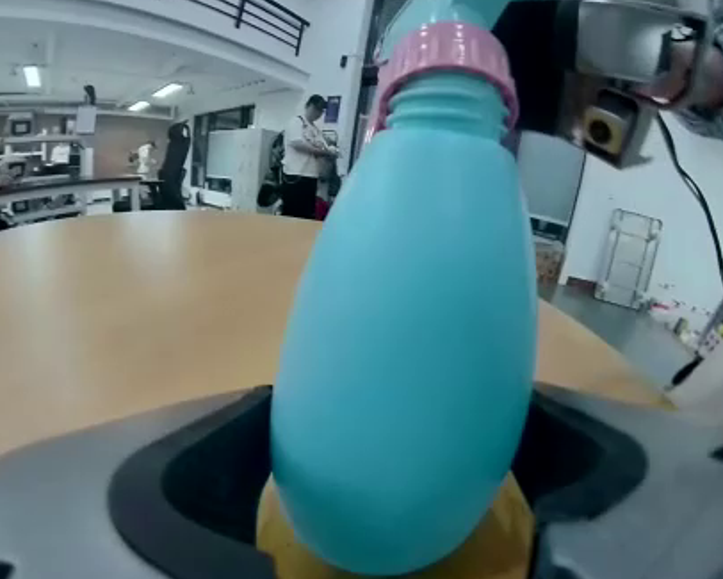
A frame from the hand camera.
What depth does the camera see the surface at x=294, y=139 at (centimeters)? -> approximately 175.5 centimeters
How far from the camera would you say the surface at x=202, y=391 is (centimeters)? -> approximately 14.3 centimeters
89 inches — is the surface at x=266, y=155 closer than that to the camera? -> no
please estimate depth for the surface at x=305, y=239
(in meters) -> approximately 0.499 meters
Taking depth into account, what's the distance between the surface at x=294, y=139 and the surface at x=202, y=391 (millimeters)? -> approximately 2015 millimeters
